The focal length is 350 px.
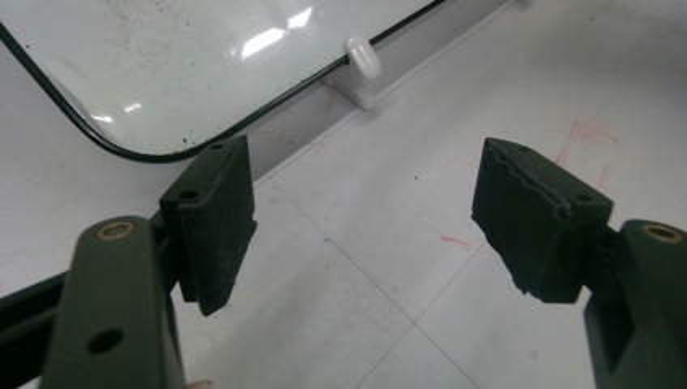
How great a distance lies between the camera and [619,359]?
0.206 ft

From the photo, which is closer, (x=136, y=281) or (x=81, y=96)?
(x=136, y=281)

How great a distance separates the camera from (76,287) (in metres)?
0.060

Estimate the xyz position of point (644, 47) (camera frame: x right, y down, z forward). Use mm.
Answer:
(206, -101, 239)

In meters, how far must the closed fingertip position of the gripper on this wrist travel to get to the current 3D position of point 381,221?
0.058

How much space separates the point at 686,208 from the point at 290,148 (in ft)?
0.661

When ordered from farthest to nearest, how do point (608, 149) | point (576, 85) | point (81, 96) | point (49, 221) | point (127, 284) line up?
point (576, 85) → point (608, 149) → point (49, 221) → point (81, 96) → point (127, 284)

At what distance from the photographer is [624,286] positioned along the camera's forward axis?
0.065 meters

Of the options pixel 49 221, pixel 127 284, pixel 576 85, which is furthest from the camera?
pixel 576 85

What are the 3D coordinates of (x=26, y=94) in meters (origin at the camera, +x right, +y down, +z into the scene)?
(-0.172, -0.054, 0.190)

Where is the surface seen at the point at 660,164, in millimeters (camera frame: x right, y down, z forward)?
(171, -16, 189)

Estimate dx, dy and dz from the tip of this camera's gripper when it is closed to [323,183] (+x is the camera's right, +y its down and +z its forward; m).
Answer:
(-0.015, -0.001, 0.063)

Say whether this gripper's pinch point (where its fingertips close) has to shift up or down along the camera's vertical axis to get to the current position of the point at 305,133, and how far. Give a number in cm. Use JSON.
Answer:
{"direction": "up", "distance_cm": 2.7}

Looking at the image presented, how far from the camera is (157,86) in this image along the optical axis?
5.21 inches

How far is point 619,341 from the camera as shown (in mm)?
64

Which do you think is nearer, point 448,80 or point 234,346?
point 234,346

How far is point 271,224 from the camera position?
0.519ft

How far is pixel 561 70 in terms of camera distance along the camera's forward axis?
22.3 centimetres

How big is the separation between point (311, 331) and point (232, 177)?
0.244ft

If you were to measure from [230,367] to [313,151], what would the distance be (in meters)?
0.103

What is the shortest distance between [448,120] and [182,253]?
6.28 inches

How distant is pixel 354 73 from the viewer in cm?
17.7

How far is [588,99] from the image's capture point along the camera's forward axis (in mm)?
211

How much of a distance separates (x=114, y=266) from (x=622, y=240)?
9.9 cm

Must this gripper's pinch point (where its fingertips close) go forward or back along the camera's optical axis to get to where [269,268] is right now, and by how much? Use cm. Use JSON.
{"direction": "forward", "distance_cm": 4.0}

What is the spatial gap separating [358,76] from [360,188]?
0.185 ft
